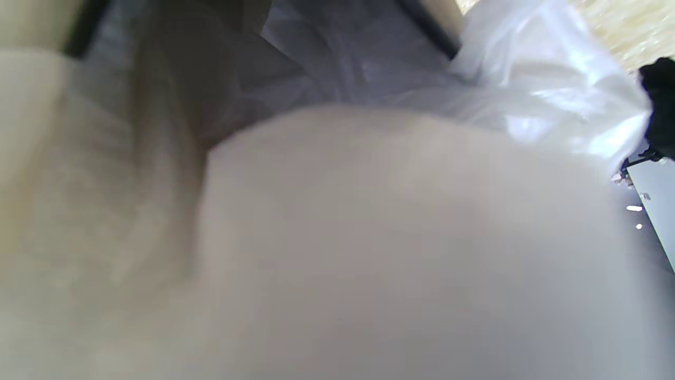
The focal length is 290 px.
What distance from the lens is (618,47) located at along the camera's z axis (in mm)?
425
